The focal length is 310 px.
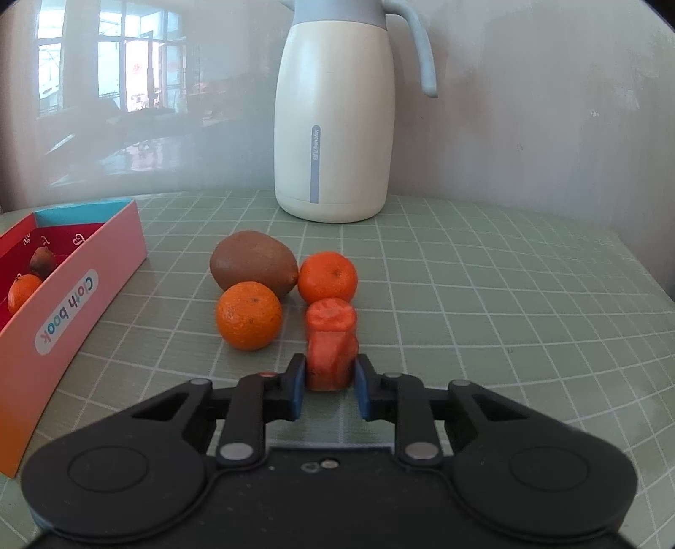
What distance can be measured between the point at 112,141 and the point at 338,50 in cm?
40.2

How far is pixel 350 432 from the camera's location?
0.459 feet

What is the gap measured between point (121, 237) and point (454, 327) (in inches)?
10.32

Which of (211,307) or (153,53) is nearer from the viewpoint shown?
(211,307)

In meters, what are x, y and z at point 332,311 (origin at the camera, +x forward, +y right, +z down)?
(0.176, 0.001, 0.014)

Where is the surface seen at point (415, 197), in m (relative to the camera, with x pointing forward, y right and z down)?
(0.401, 0.114, -0.120)

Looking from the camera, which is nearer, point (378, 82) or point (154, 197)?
point (378, 82)

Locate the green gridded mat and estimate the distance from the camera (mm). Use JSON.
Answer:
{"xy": [485, 296], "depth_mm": 231}

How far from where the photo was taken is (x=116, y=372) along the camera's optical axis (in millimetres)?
154

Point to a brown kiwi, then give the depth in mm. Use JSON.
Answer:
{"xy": [253, 263], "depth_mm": 188}

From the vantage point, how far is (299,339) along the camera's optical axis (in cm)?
18.9

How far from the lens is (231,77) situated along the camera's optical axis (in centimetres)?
34.3

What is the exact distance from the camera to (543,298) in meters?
0.231

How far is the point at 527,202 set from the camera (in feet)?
1.356

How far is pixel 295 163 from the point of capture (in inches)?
11.42

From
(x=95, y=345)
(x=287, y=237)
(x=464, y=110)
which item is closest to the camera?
(x=95, y=345)

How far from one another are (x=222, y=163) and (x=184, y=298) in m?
0.280

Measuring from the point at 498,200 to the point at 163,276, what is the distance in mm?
453

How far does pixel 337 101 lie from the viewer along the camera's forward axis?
0.822ft
